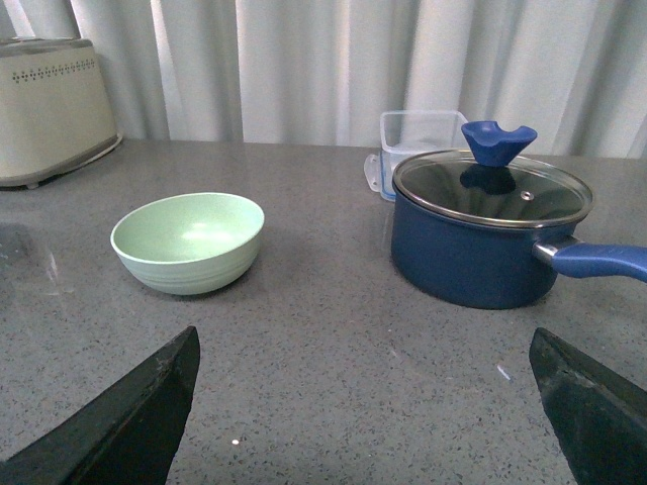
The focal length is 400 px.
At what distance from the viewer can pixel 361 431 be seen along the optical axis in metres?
0.249

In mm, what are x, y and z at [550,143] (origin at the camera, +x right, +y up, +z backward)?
(408, 187, -720)

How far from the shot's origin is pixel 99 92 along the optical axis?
702 mm

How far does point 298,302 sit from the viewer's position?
35.9cm

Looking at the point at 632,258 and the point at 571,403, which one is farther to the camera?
the point at 632,258

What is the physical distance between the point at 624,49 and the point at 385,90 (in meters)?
0.391

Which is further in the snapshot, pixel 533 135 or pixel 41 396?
pixel 533 135

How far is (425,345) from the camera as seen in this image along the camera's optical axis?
12.41 inches

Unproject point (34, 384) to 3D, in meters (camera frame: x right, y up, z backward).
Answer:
(-0.203, -0.097, -0.280)

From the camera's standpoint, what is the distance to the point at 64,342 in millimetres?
316

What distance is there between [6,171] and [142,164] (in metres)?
0.184

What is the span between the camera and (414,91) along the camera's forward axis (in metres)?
0.688

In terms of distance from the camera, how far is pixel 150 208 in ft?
1.311

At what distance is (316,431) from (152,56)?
73.6cm

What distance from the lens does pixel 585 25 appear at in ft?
2.001

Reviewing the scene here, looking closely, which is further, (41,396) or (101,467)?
(41,396)

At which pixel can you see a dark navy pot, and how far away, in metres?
(489, 231), 0.306 metres

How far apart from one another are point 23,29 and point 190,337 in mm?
898
